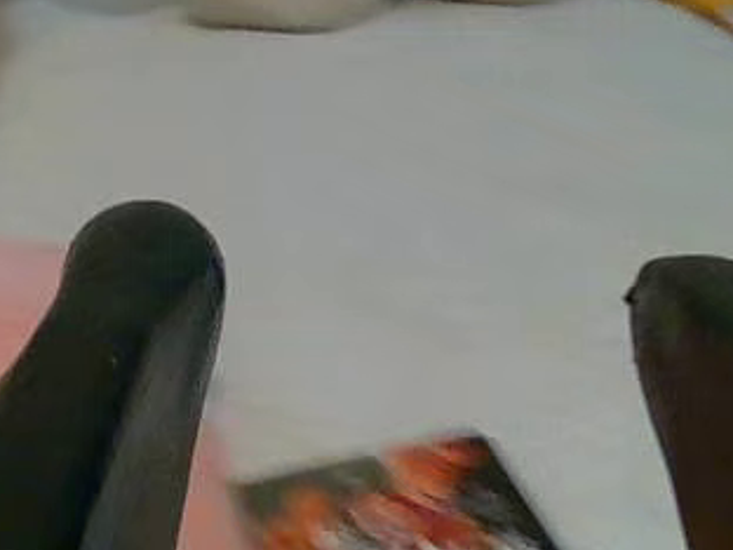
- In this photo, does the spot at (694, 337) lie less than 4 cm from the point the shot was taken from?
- No
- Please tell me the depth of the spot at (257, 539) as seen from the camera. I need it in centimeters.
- That's 37.4 cm.
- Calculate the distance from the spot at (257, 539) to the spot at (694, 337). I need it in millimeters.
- 306 mm or so.
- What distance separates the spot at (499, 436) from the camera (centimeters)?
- The spot at (499, 436) sits about 43.1 cm away.
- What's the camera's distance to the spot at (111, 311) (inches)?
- 3.2 in.
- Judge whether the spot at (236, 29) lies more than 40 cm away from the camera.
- Yes
